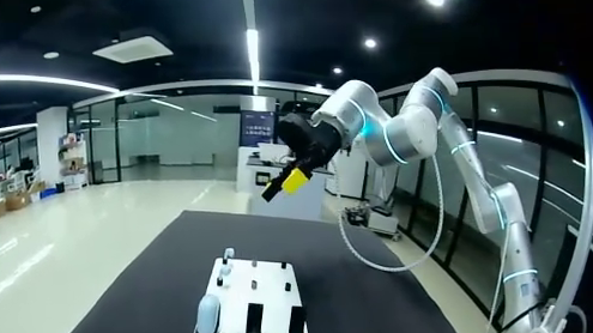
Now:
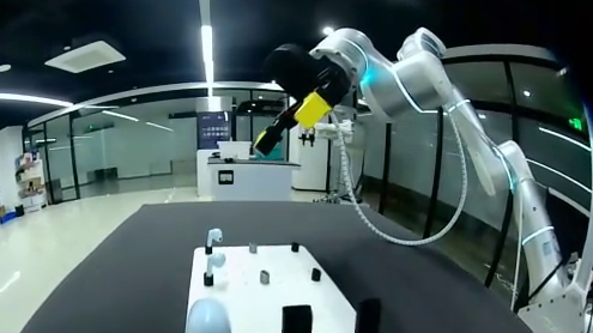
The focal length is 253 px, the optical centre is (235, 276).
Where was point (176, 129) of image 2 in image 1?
[221, 121]
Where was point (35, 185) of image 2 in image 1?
[77, 164]
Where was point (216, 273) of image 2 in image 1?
[224, 279]
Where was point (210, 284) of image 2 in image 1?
[220, 285]
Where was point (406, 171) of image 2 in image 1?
[438, 189]
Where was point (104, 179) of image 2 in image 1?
[147, 164]
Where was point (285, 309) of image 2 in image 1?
[249, 305]
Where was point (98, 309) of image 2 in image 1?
[150, 291]
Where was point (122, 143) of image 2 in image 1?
[167, 130]
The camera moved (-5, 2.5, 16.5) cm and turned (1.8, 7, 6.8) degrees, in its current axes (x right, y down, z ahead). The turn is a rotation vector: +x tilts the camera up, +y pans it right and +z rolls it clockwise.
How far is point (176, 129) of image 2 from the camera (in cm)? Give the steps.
Match in image 1: (221, 121)
Lens distortion: too large to triangulate
Depth by eye ≈ 393.0 cm
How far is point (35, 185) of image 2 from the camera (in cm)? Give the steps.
Match in image 1: (77, 164)
Lens distortion: too large to triangulate
Depth by eye ≈ 340.0 cm
